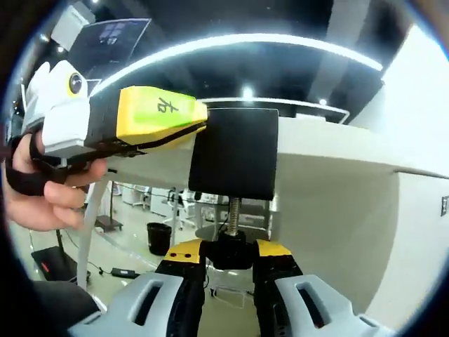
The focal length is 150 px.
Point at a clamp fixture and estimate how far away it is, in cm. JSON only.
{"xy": [235, 154], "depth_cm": 7.9}
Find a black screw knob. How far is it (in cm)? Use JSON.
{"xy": [228, 251], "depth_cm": 9.2}
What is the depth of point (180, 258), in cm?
7.5
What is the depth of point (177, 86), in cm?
290.1
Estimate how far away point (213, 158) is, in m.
0.081
